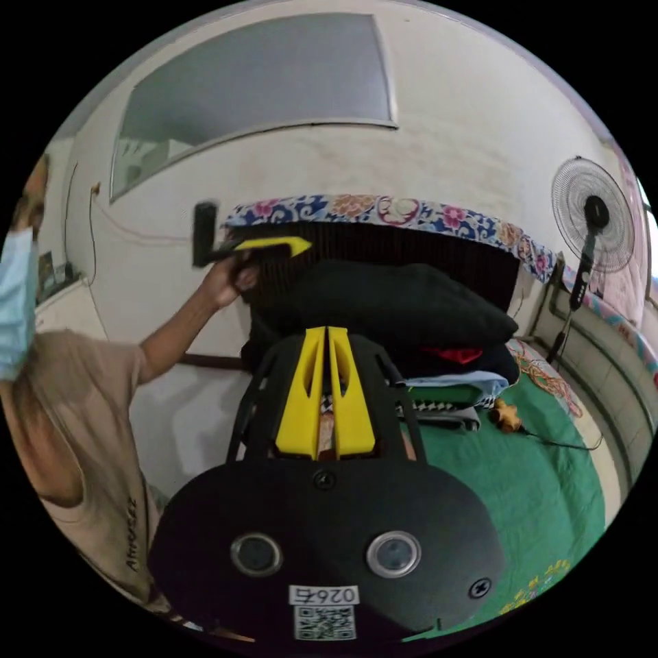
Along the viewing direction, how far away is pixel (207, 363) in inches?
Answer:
63.5
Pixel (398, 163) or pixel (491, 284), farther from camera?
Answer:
pixel (491, 284)
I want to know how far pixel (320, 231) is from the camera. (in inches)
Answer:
32.9
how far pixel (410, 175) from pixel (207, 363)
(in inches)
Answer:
83.5
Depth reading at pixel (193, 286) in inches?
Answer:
44.7
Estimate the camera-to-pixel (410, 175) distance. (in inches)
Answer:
29.8
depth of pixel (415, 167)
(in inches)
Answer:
28.8
